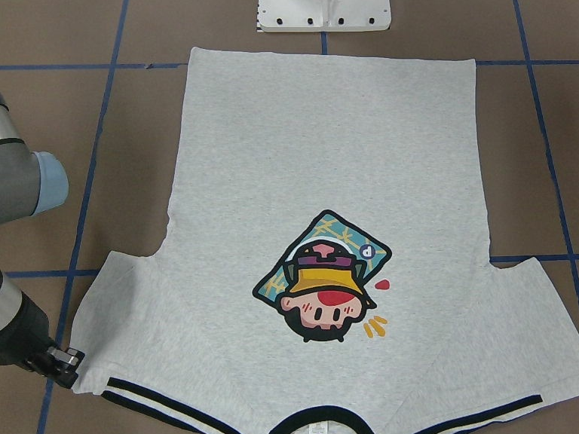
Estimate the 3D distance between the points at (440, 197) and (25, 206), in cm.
60.1
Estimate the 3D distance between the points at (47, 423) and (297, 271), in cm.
40.1
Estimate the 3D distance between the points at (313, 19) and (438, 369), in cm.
68.7
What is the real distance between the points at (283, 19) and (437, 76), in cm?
32.2
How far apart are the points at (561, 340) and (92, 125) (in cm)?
86.6
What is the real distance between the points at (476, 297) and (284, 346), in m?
0.304
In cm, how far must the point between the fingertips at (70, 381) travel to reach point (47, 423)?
7.5
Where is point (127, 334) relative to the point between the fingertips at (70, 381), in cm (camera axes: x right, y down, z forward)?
5.1, -5.0, 5.7
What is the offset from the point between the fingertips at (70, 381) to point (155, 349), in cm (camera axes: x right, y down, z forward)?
9.6, -2.8, 5.3
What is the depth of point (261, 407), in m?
0.738
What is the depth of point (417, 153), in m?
0.924
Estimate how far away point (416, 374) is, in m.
0.769
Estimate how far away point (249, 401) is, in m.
0.743
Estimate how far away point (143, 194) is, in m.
0.874
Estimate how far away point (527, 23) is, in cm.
106.6
